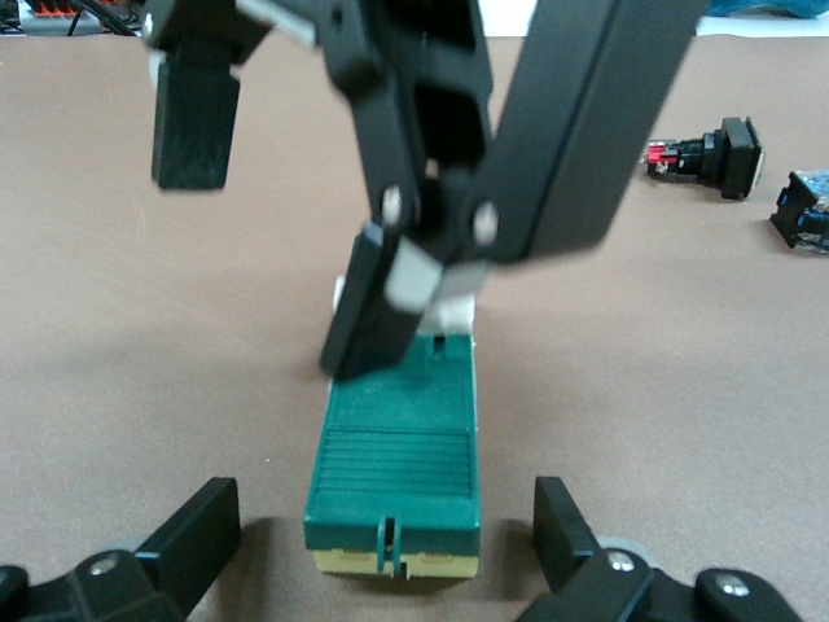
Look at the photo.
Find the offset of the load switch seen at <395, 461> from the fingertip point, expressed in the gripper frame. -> Shift 0.4 cm right, 2.8 cm up and 3.2 cm back.
